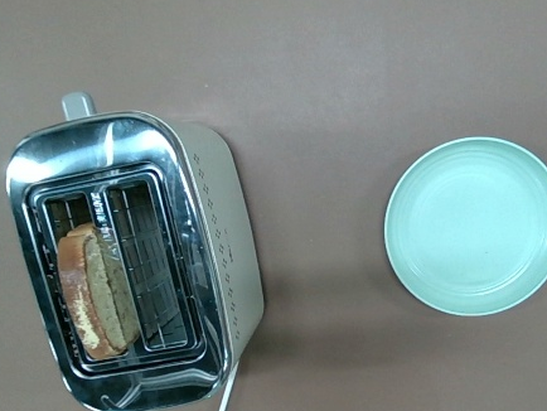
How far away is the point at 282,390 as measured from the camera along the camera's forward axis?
1.923 feet

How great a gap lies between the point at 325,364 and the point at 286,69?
1.130 ft

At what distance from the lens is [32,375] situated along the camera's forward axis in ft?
2.073

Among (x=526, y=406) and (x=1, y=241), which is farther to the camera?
(x=1, y=241)

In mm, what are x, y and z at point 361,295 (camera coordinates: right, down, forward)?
(103, 106, 561)

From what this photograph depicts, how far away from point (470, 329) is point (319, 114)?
305 mm

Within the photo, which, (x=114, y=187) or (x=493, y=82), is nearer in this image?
(x=114, y=187)

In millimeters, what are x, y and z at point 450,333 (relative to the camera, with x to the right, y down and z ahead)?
(209, 151, 549)

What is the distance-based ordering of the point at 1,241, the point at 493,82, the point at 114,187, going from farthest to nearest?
1. the point at 1,241
2. the point at 493,82
3. the point at 114,187

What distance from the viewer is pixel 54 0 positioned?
579mm

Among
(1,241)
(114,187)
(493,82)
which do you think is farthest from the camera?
(1,241)

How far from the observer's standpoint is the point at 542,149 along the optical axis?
51.5 cm

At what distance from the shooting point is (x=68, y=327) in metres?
0.416

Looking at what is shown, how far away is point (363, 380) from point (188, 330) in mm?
266

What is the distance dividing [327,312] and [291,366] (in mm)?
81

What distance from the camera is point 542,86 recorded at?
0.509 metres

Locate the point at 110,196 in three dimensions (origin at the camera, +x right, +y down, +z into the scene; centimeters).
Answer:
(-12.8, -0.7, 40.5)

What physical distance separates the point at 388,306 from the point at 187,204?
28.6cm

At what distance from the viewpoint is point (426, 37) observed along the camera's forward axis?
523 millimetres

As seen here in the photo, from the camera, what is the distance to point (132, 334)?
0.410 metres

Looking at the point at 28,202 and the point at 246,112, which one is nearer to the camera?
the point at 28,202

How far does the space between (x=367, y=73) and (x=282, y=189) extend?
15.8 centimetres

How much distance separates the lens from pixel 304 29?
0.541 m
